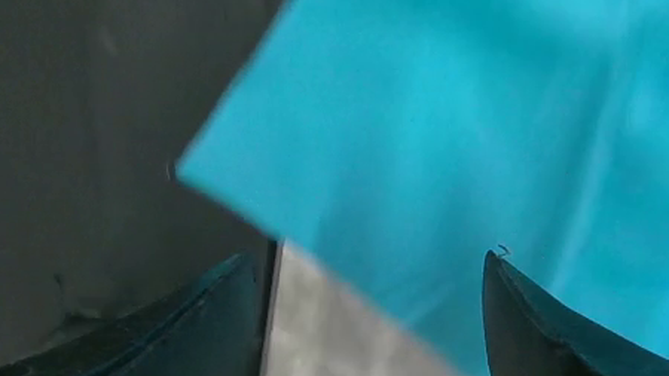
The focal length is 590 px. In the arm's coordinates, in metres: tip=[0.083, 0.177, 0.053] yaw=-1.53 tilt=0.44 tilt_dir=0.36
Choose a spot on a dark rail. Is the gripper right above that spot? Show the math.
Dark rail: pixel (122, 66)
Going straight down, the gripper lands at: (390, 194)
Offset right in the image ≈ -0.083 m
Offset up in the image ≈ 0.039 m
Image right, in the arm's axes = (cos(yaw), sin(yaw)) = (cos(-1.53), sin(-1.53)) = (0.041, -0.999)
Image up, in the arm's axes = (-sin(yaw), cos(yaw)) = (0.999, 0.041)
Move = offset right × image right + offset up × image up = -0.083 × (0.041, -0.999) + 0.039 × (0.999, 0.041) = (0.036, 0.085) m
New position = tip + move = (0.083, 0.177) + (0.036, 0.085) = (0.119, 0.262) m
Length of the move = √(0.036² + 0.085²) = 0.092 m
Lined up (within 0.02 m)? 0.092 ≥ 0.02, so no
